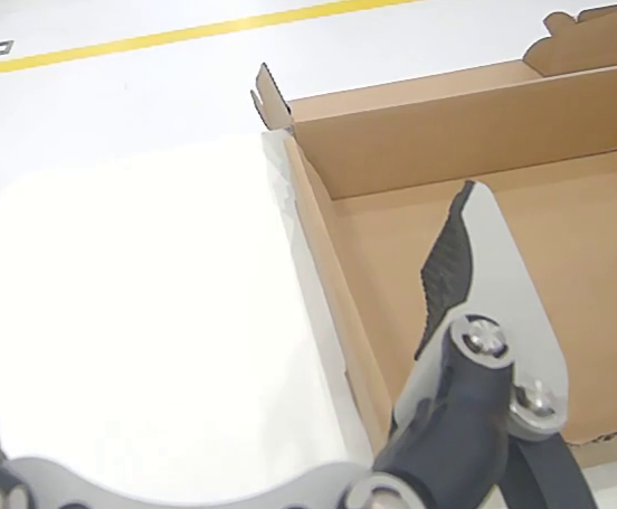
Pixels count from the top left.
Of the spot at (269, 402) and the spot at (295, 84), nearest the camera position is the spot at (269, 402).
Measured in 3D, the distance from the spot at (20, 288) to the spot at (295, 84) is 148.3 cm.
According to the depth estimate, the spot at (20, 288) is 36.7 cm from the camera.
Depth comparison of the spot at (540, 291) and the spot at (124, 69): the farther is the spot at (124, 69).
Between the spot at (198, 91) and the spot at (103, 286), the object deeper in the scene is the spot at (198, 91).
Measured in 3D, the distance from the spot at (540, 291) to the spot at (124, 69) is 177.8 cm.
